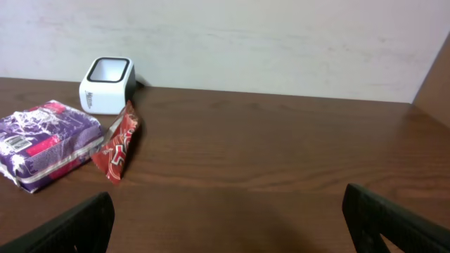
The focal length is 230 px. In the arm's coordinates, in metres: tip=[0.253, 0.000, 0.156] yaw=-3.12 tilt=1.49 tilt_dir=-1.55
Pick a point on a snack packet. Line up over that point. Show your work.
Snack packet: pixel (108, 158)
Where the gripper would land: below the picture
Gap right in the picture: about -0.153 m
Gap up in the picture: about 0.187 m
Picture right, in the arm's axes = (cos(yaw), sin(yaw)) = (cos(-3.12), sin(-3.12)) = (-1.000, -0.022)
Picture up, in the arm's axes = (-sin(yaw), cos(yaw)) = (0.022, -1.000)
Move = gap right * picture right + gap up * picture up = -0.153 * (-1.000, -0.022) + 0.187 * (0.022, -1.000) = (0.157, -0.184) m
Goal = tip + move = (0.253, 0.000) + (0.157, -0.184) = (0.410, -0.184) m
Length of the move = sqrt(0.157^2 + (-0.184)^2) = 0.242 m
Lined up before the move (within 0.02 m)? 0.242 >= 0.02, so no
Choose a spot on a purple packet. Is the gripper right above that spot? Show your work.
Purple packet: pixel (50, 134)
Where the gripper would land: below the picture
Gap right in the picture: about -0.226 m
Gap up in the picture: about 0.191 m
Picture right, in the arm's axes = (cos(yaw), sin(yaw)) = (cos(-3.12), sin(-3.12)) = (-1.000, -0.022)
Picture up, in the arm's axes = (-sin(yaw), cos(yaw)) = (0.022, -1.000)
Move = gap right * picture right + gap up * picture up = -0.226 * (-1.000, -0.022) + 0.191 * (0.022, -1.000) = (0.230, -0.186) m
Goal = tip + move = (0.253, 0.000) + (0.230, -0.186) = (0.483, -0.186) m
Length of the move = sqrt(0.230^2 + (-0.186)^2) = 0.296 m
Lined up (within 0.02 m)? 0.296 >= 0.02, so no
